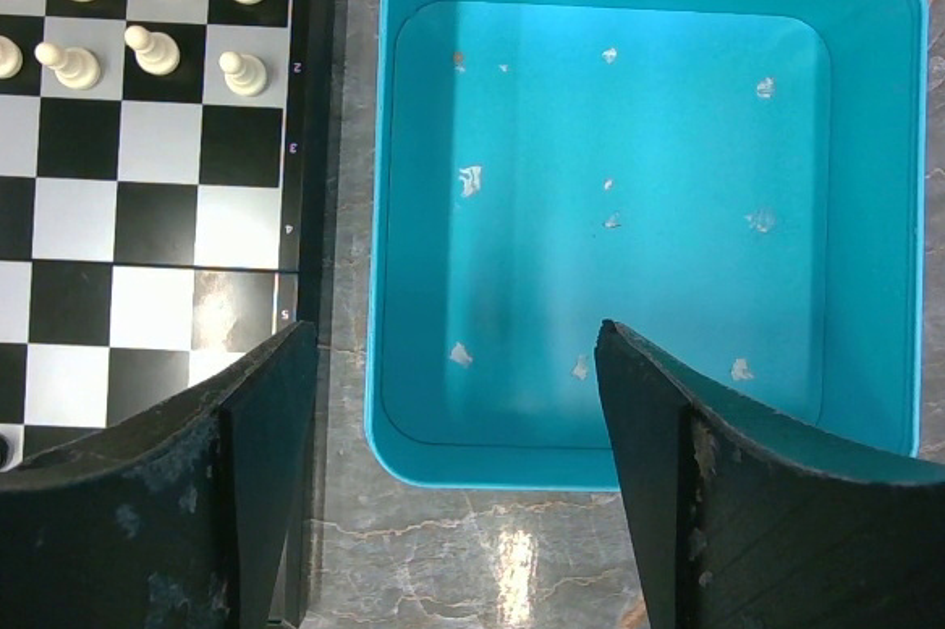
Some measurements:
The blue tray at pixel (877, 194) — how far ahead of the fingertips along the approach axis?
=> 3.1 inches
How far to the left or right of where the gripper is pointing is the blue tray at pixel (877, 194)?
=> right: 6.0 inches
